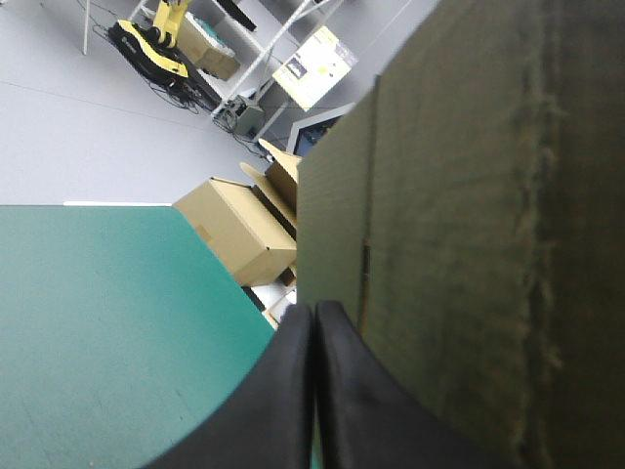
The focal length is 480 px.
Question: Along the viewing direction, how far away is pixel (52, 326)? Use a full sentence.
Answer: The distance from the camera to pixel (52, 326) is 0.58m.

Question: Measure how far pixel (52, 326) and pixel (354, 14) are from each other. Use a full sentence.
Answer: The real-world distance between pixel (52, 326) and pixel (354, 14) is approximately 3.61m.

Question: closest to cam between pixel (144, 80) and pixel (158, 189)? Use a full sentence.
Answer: Out of pixel (144, 80) and pixel (158, 189), closest to the camera is pixel (158, 189).

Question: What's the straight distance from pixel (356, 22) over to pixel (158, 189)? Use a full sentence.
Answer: The segment joining pixel (356, 22) and pixel (158, 189) has a length of 2.13m.

